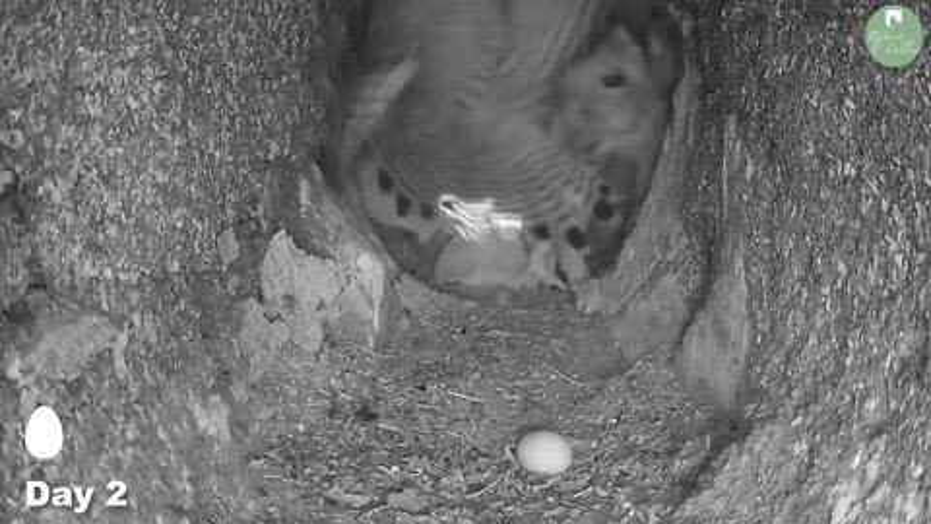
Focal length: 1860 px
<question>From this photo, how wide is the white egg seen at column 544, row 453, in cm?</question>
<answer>2.9 centimeters, roughly.</answer>
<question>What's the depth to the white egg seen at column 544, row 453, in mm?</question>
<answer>Maybe 1295 millimeters.</answer>
